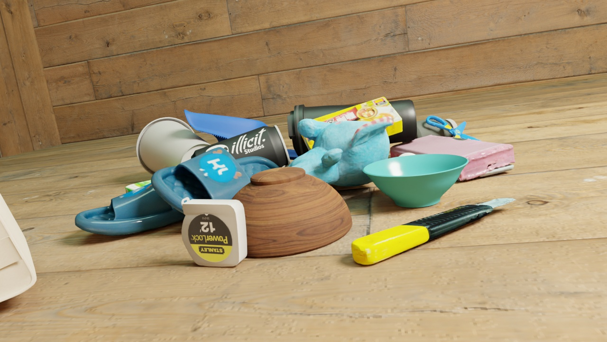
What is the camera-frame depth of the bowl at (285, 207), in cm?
47.6
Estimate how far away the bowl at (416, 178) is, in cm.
52.2
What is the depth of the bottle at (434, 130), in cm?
85.8
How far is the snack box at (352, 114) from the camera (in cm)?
70.1
